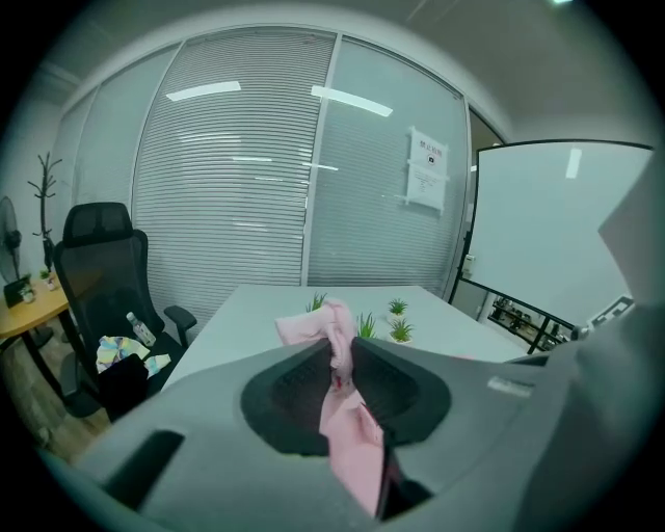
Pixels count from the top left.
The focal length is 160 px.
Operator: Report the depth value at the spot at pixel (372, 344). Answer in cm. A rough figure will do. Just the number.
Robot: 10
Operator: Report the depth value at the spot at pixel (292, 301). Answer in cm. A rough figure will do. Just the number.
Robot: 60
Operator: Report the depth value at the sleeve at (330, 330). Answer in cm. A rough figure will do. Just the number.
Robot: 11
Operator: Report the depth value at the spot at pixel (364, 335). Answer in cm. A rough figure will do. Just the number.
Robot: 32
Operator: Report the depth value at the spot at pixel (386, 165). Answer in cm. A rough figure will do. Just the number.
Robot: 77
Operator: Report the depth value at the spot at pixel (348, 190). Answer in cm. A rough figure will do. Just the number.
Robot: 77
